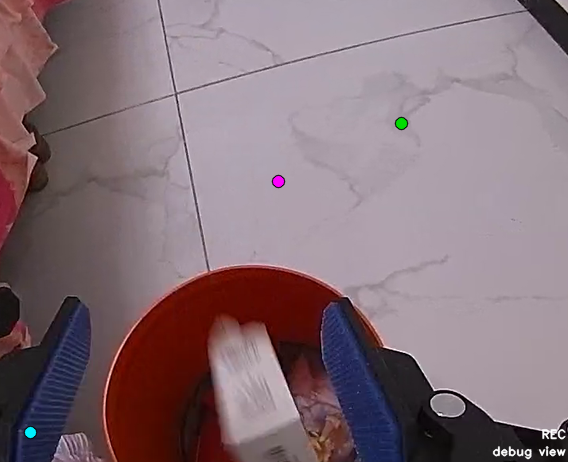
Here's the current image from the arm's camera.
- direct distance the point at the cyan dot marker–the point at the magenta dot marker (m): 0.693
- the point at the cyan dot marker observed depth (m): 0.072
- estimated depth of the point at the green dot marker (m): 0.790
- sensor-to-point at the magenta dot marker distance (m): 0.755
